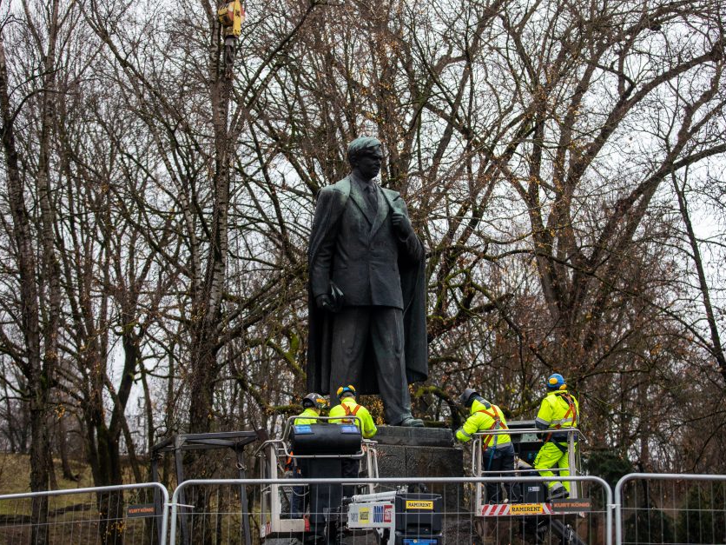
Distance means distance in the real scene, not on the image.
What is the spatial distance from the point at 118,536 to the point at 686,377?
411 inches

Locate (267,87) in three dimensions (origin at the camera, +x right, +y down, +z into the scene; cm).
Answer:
(-164, -317, 1973)

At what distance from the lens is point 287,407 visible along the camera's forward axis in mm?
18251

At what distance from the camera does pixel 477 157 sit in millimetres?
19836

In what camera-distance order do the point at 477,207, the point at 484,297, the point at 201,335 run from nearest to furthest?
the point at 201,335
the point at 477,207
the point at 484,297

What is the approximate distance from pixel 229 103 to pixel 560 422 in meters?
9.78

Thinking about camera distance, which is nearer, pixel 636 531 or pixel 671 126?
pixel 636 531

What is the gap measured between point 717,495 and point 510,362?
1306 centimetres

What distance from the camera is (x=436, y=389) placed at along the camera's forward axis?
1905 cm

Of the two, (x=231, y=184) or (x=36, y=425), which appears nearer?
(x=36, y=425)

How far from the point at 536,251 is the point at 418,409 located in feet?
14.8

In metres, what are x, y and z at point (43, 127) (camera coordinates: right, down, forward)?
(-5.40, -2.45, 19.54)

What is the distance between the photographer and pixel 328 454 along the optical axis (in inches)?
341

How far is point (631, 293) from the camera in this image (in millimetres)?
19724

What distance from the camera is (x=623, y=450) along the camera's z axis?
2183 cm

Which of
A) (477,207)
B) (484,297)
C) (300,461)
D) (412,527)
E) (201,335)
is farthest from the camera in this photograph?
(484,297)

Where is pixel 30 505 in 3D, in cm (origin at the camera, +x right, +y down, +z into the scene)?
(-314, 220, 1090)

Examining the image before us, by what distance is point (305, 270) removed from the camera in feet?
60.3

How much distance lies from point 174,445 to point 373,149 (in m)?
3.05

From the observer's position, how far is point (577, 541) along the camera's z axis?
8.68 meters

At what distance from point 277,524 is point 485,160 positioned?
39.0 ft

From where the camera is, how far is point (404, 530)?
24.2 feet

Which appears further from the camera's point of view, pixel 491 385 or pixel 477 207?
pixel 491 385
